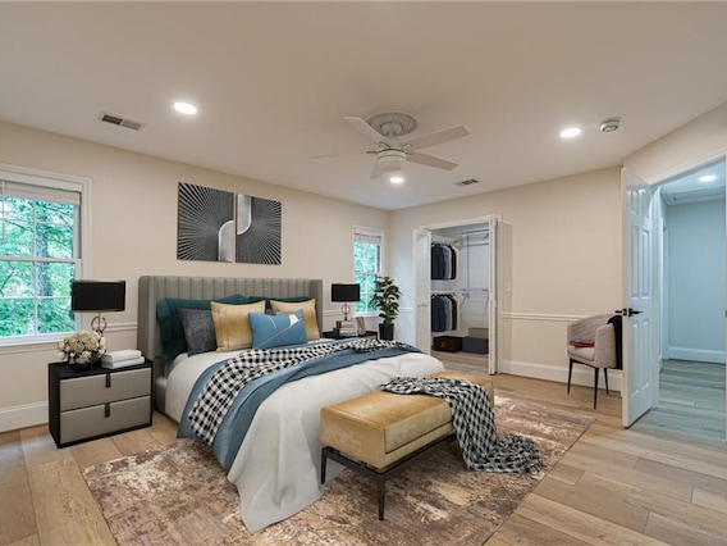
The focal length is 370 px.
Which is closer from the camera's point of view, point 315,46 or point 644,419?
point 315,46

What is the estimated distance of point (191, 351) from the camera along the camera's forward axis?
3.60 metres

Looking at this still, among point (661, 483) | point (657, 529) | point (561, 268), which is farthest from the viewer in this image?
point (561, 268)

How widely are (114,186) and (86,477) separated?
8.73 ft

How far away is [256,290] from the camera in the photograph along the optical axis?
473 cm

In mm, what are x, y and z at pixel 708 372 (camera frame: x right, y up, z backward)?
(4894, -1406, -5071)

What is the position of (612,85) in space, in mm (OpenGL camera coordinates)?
(1719, 1292, -2497)

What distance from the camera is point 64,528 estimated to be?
1989 millimetres

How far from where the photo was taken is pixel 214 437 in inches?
98.8

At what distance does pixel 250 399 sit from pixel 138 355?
163 cm

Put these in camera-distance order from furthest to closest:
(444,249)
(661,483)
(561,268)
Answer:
(444,249), (561,268), (661,483)

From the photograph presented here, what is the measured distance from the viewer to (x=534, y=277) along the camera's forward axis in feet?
16.4

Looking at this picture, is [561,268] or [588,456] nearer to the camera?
[588,456]

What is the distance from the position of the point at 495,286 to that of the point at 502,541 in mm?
3892

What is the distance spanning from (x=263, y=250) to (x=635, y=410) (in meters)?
4.44

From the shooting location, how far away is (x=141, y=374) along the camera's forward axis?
132 inches

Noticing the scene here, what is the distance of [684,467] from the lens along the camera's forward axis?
2.46 meters

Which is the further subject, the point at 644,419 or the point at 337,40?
the point at 644,419

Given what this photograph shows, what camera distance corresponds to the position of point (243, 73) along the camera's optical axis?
248 centimetres

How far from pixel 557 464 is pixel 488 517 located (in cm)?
89

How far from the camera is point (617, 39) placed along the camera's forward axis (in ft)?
6.63

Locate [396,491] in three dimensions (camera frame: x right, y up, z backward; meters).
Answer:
(0.20, -1.32, -2.25)

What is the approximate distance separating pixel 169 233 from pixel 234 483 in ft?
9.51
